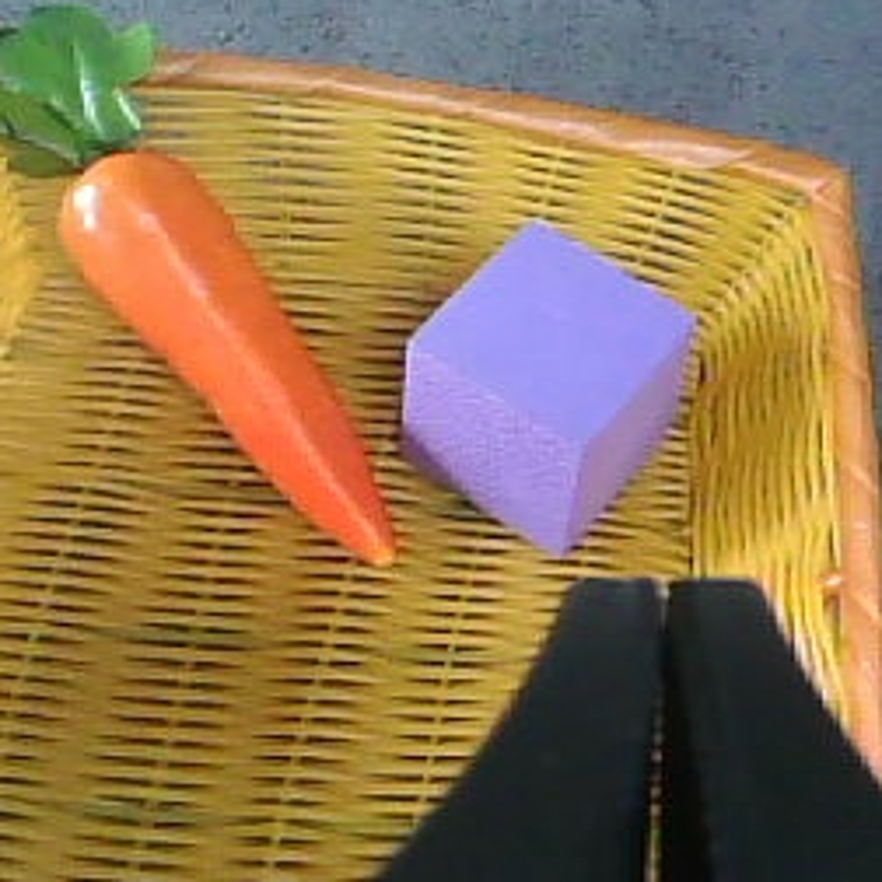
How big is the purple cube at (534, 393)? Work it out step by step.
Physical size ≈ 8.0 cm
Edge pixels: (466, 496), (617, 269)
Size in the image = √((617 - 466)² + (496 - 269)²) = 273 px
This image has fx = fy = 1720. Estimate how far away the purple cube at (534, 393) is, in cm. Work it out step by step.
Depth = focal length × physical size / size in the image = 1720 × 8.0 / 273 = 50.4 cm
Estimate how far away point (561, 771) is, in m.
0.086
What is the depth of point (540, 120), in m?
0.540
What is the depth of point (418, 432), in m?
0.499
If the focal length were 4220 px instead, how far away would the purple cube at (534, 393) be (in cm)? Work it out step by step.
Depth = focal length × physical size / size in the image = 4220 × 8.0 / 273 = 123.7 cm
